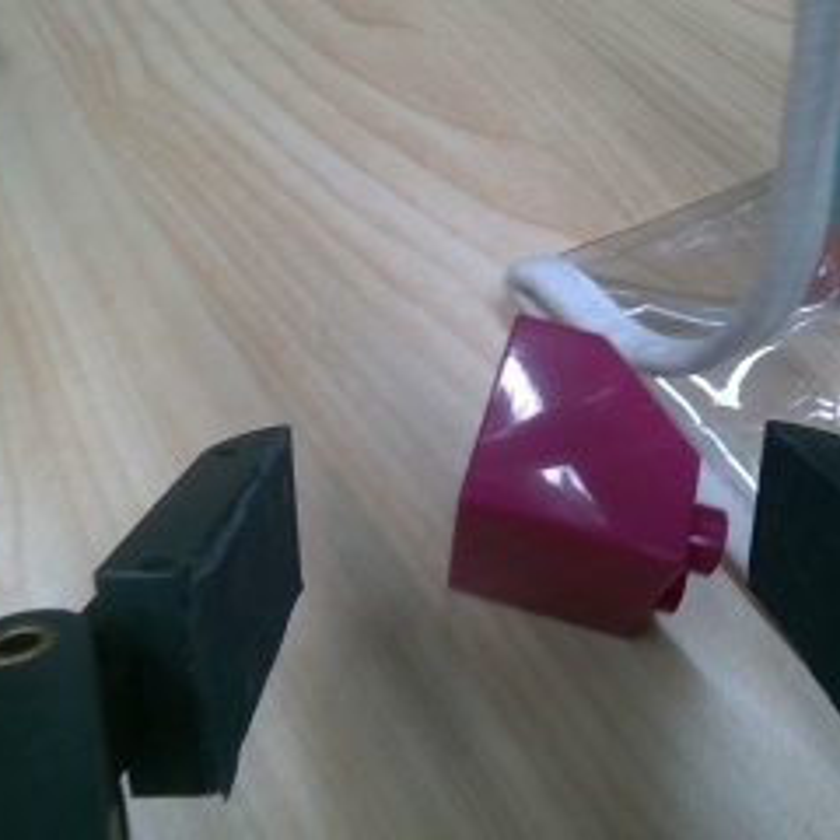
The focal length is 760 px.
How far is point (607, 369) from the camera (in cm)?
10.6
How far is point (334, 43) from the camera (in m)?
0.193
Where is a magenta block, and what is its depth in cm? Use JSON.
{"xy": [582, 481], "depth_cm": 9.6}
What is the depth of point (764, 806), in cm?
10.5
